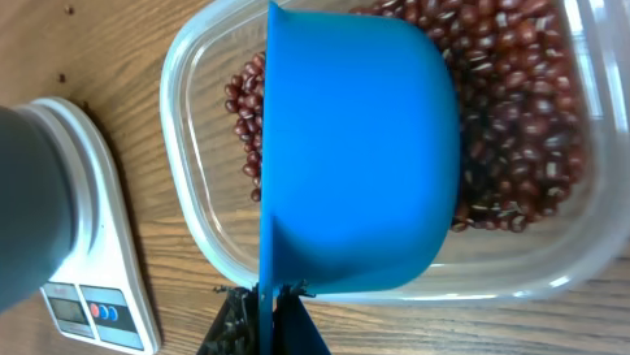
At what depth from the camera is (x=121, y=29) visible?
288mm

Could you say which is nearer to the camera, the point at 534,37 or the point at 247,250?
the point at 534,37

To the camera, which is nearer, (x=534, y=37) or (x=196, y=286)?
(x=534, y=37)

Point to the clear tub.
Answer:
(590, 264)

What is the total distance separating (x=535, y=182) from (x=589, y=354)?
0.093m

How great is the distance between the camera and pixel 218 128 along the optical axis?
0.193 m

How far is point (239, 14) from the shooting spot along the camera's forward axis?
0.501 ft

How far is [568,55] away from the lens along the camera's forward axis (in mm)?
128

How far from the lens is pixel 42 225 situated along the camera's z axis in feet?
0.870

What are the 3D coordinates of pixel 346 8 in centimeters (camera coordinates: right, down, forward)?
(1.1, -6.4, 15.8)

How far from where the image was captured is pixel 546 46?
131 millimetres

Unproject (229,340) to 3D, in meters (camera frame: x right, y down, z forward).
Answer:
(-0.014, 0.026, 0.068)

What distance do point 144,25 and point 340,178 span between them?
236 mm

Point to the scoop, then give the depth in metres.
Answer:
(363, 159), 0.105 metres

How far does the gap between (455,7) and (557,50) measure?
0.033 m

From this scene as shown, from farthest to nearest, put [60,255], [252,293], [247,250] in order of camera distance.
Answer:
[60,255] → [247,250] → [252,293]

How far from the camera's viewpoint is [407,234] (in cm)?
10.9

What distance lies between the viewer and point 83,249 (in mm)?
308

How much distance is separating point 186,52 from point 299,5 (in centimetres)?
5.0
